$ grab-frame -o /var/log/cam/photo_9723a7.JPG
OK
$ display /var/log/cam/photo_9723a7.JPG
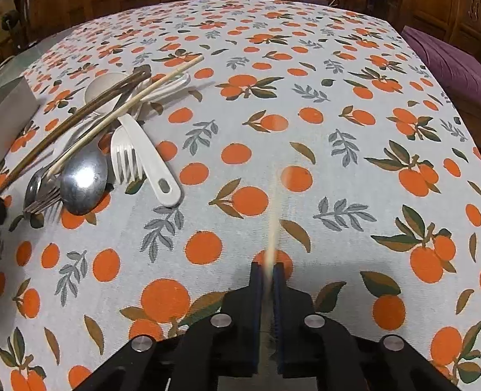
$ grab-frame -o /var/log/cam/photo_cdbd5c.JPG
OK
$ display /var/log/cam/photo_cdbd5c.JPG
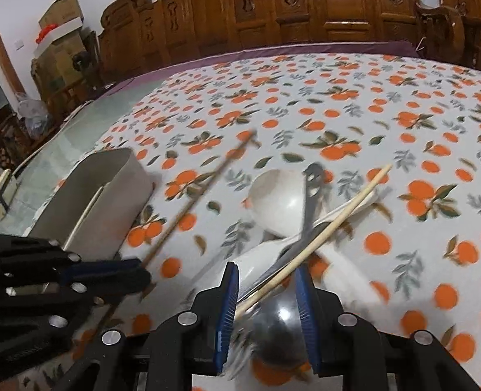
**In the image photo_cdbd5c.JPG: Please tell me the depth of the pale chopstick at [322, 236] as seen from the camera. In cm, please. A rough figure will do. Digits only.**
16

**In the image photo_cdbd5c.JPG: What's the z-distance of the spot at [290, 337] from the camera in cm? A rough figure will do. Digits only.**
14

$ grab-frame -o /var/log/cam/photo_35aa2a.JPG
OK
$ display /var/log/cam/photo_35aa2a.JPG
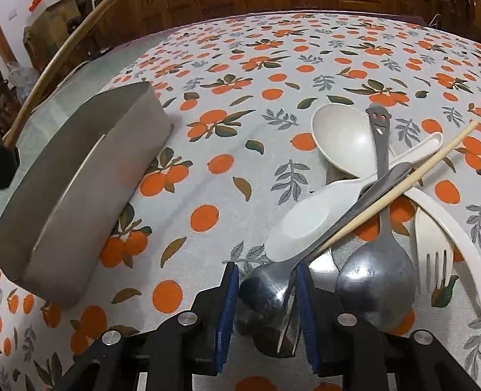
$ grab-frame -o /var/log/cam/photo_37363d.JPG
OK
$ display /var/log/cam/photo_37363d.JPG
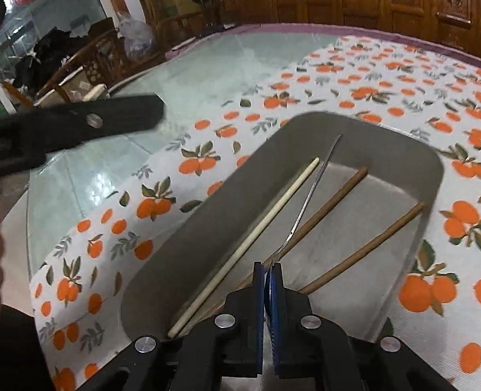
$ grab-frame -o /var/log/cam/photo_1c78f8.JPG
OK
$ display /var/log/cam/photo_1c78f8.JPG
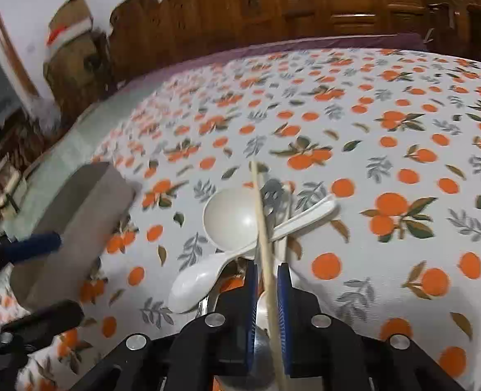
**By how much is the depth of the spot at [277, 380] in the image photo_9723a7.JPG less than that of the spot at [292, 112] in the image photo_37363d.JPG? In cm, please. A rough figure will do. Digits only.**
20

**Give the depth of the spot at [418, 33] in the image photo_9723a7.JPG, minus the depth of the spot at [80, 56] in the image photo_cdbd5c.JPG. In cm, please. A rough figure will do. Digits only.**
-69

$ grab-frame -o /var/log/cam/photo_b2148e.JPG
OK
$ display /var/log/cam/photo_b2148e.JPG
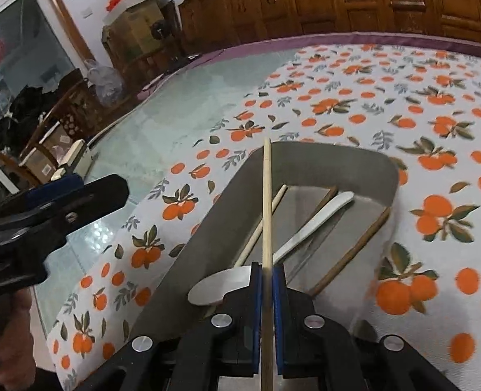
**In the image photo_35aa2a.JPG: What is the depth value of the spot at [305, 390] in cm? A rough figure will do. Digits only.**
9

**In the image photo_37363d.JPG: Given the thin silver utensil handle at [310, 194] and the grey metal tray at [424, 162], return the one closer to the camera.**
grey metal tray

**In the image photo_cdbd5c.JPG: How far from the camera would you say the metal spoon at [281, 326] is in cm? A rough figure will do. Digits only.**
15

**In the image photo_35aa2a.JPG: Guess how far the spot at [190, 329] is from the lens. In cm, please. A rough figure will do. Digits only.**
7

